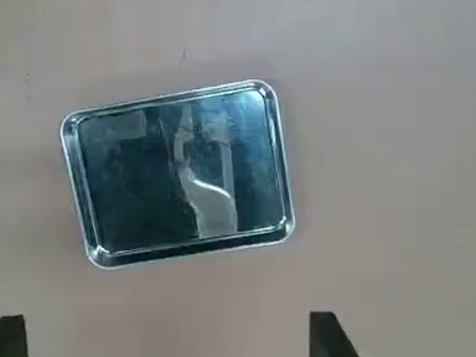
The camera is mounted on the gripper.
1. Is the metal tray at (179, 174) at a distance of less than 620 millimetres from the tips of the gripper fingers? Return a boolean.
true
